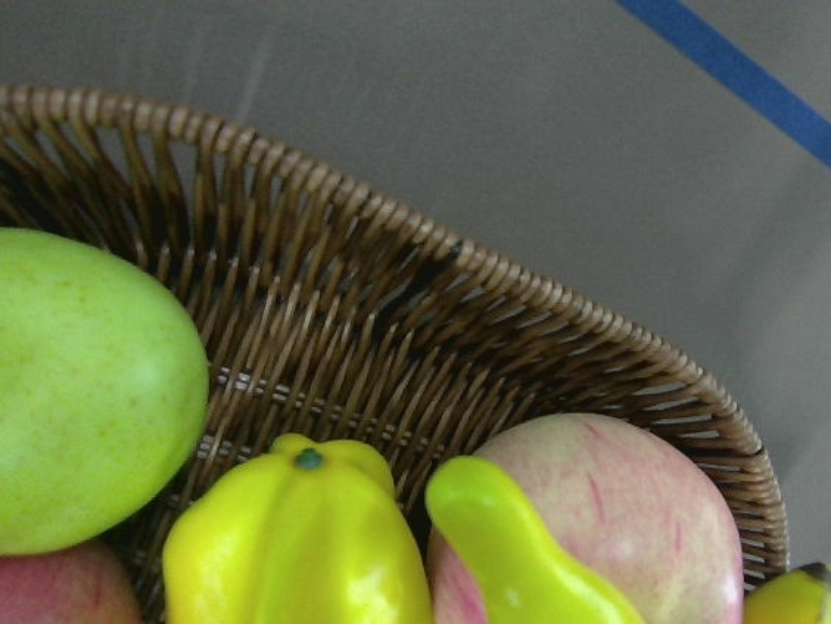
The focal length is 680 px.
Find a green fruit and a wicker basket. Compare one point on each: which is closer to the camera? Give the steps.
Green fruit: at (103, 357), depth ≈ 13.8 cm
Wicker basket: at (351, 317), depth ≈ 19.5 cm
Compare the depths: 13.8 < 19.5
Closer to the camera: green fruit
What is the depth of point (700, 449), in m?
0.201
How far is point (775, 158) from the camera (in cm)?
21.0
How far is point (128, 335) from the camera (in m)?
0.143
